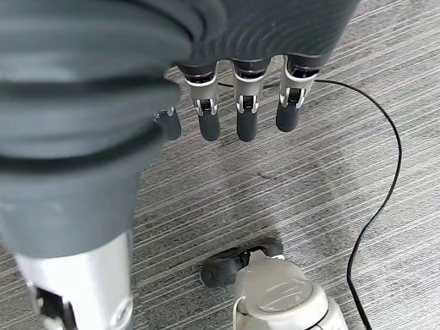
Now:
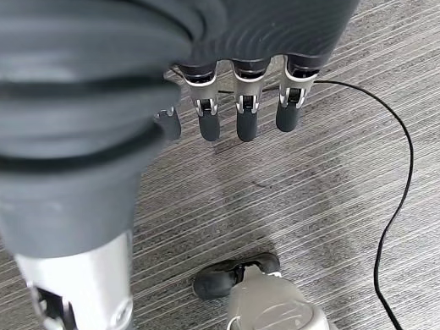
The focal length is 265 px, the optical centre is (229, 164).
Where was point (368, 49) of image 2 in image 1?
[370, 48]
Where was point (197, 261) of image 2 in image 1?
[203, 249]
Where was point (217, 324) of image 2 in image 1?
[222, 310]
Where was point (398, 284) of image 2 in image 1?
[396, 272]
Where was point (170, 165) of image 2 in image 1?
[178, 156]
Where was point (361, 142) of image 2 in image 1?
[363, 137]
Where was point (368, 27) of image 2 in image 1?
[370, 27]
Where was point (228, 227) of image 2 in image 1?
[233, 216]
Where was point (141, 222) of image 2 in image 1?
[149, 211]
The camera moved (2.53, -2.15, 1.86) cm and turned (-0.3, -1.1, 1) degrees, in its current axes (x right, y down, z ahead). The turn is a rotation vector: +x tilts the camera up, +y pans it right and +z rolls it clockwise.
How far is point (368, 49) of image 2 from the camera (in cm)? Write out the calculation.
Match in image 1: (370, 48)
Lens distortion: small
Without the rotation = (370, 48) rotated by (0.3, 1.1, -1) degrees = (375, 43)
Shift in x = 375 - 368 = 7 px, too small to triangulate
Depth by eye: about 56.8 cm
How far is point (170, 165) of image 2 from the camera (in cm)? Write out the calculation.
Match in image 1: (178, 156)
Lens distortion: small
Without the rotation = (178, 156) rotated by (0.3, 1.1, -1) degrees = (183, 155)
Shift in x = 183 - 170 = 13 px
Pixels from centre = 183 - 229 = -46 px
Depth = (focal length * move right - pixels from centre * move ahead) / shift = (265 * 2.53 - (-46) * 1.86) / 13 = (670.45 - (-85.56)) / 13 = 756.01 / 13 = 58.2 cm
